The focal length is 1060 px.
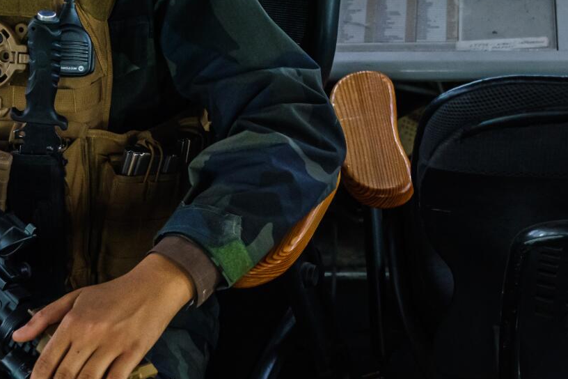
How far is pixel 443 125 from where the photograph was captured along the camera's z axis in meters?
0.92

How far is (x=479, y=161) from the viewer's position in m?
0.94

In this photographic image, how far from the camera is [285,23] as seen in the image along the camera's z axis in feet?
4.32

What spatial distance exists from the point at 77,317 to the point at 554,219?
1.49 feet

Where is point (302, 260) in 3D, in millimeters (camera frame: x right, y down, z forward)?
(23, 85, 1283)

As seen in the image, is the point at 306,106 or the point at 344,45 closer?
the point at 306,106

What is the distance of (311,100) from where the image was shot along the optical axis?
103 cm

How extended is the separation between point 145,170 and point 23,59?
16 cm

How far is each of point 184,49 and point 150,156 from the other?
4.5 inches

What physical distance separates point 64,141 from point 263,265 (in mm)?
244

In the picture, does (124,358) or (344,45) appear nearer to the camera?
(124,358)

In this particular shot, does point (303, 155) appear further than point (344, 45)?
No

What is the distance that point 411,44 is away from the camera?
6.08 ft

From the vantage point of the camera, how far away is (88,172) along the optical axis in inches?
42.1

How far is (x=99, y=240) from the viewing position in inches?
43.1

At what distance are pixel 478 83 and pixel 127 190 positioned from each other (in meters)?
0.38

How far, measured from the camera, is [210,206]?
3.10 ft

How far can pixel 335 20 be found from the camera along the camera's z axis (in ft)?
4.22

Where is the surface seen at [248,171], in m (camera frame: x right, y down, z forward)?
(-0.03, -0.02, 0.96)

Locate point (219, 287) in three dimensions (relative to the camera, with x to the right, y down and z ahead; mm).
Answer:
(-56, 86, 949)

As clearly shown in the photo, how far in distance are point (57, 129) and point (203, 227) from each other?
0.22 m
